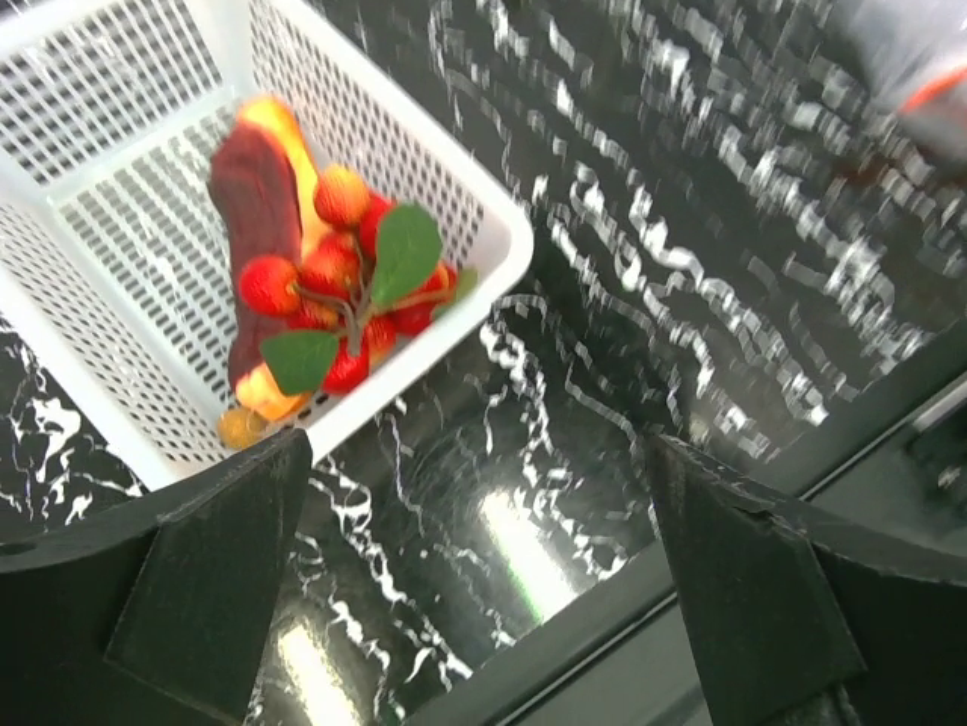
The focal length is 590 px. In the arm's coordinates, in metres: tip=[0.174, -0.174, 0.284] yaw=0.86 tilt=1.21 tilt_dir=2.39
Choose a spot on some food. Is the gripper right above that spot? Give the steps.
Food: at (340, 189)
Where the gripper would land: (435, 530)
Offset right in the picture: about -0.071 m
Offset up in the picture: about 0.195 m
Picture right, in the arm's axes = (cos(yaw), sin(yaw)) = (cos(0.86), sin(0.86)) = (0.652, 0.758)
Picture up, in the arm's axes = (-sin(yaw), cos(yaw)) = (-0.758, 0.652)
Move = offset right * picture right + offset up * picture up = -0.071 * (0.652, 0.758) + 0.195 * (-0.758, 0.652) = (-0.194, 0.073) m
Goal = tip + move = (0.174, -0.174) + (-0.194, 0.073) = (-0.020, -0.101) m
Distance to move = sqrt((-0.194)^2 + 0.073^2) = 0.207 m
Lined up (within 0.02 m)? 0.207 >= 0.02, so no
